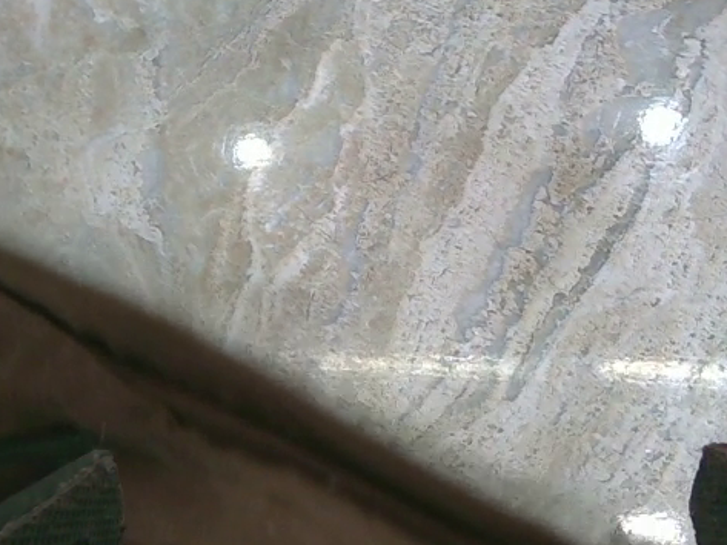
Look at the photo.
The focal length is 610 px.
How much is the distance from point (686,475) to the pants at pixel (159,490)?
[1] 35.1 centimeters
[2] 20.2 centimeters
[2]
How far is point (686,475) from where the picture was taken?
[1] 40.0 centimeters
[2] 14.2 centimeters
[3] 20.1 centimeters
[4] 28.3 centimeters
[3]
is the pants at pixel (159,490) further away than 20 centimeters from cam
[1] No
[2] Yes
[2]
